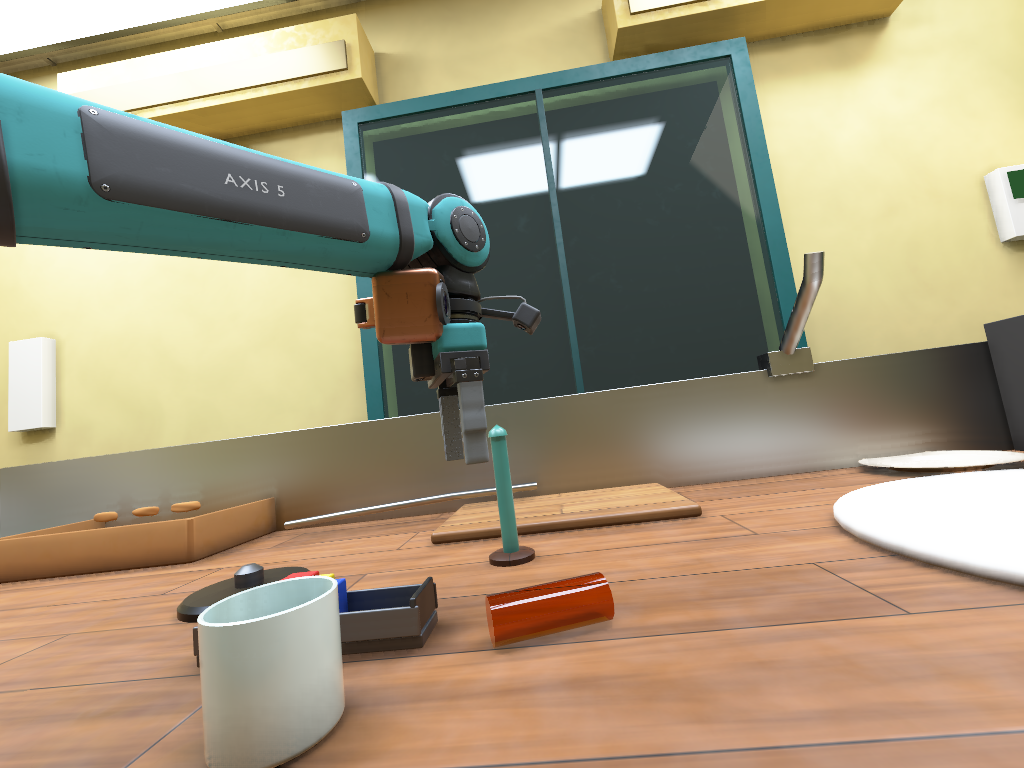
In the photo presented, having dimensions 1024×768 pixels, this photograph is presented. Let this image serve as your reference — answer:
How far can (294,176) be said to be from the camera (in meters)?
0.323

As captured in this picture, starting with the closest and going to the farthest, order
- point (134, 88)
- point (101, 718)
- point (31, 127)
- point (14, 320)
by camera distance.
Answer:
point (31, 127) < point (101, 718) < point (134, 88) < point (14, 320)

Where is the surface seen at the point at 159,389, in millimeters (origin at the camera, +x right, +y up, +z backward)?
(-1424, -22, -1738)

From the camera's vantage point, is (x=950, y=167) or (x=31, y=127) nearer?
(x=31, y=127)

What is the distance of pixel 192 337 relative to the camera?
1.749 meters

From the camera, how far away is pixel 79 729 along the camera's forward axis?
1.077ft

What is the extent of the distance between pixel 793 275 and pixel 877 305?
0.300 m

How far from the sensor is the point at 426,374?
42.9 centimetres

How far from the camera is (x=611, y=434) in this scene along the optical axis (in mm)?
1085

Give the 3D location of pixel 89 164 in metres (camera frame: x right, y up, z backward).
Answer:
(-0.231, 0.120, -0.236)

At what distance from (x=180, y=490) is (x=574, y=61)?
6.667 feet

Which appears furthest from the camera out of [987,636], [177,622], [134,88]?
[134,88]

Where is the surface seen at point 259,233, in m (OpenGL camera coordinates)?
(-0.179, 0.107, -0.305)

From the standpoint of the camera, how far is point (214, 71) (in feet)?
5.431

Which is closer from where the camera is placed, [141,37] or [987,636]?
[987,636]

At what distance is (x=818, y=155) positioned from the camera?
159.9 cm

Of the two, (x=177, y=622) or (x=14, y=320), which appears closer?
(x=177, y=622)

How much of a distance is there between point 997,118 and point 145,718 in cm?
267.1

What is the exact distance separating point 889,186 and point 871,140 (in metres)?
0.187

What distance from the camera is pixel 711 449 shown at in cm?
106.0

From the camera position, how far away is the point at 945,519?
500 millimetres

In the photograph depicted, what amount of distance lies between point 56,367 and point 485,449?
2.342 m

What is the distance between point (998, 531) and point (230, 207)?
754 millimetres
